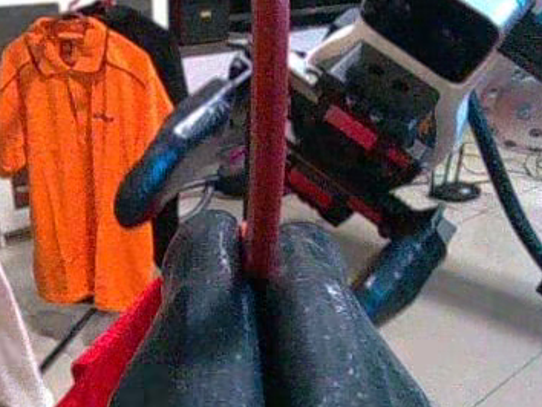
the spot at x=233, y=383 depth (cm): 6.2
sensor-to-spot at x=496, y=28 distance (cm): 17.9
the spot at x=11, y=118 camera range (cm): 123.6
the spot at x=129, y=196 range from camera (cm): 19.1
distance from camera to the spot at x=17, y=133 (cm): 125.2
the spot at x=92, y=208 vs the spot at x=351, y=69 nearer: spot at x=351, y=69
